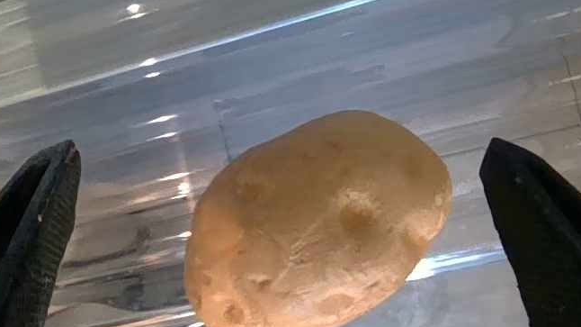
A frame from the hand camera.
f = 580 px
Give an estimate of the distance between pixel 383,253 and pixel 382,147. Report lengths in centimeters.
The distance is about 2.8 centimeters.
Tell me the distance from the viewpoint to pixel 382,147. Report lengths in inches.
About 6.2 inches from the camera.
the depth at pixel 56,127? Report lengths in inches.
Around 9.4 inches.
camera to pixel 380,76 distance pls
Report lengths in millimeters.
Maybe 222 millimeters.
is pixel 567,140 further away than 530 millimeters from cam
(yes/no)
No.
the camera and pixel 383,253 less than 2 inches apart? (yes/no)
No.
